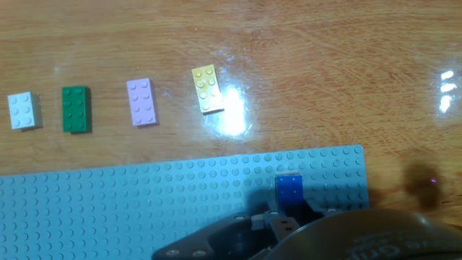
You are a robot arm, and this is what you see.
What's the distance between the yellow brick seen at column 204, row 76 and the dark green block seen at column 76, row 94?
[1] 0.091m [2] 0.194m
[1] 0.091m
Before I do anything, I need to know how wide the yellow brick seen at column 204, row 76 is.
0.015m
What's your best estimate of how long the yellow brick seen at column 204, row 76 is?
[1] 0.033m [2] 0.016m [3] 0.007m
[1] 0.033m
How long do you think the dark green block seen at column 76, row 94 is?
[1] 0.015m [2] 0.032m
[2] 0.032m
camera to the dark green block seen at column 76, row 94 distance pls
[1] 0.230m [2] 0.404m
[1] 0.230m
